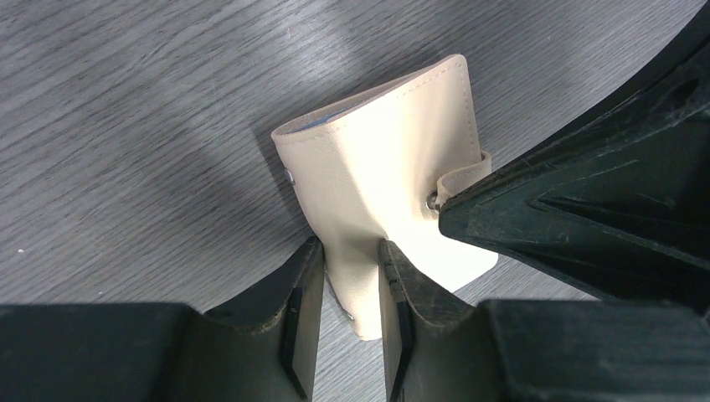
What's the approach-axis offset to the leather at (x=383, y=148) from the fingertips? about 1.3 cm
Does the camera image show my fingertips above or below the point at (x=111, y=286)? above
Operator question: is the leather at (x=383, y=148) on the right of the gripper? yes
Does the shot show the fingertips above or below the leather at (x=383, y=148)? below
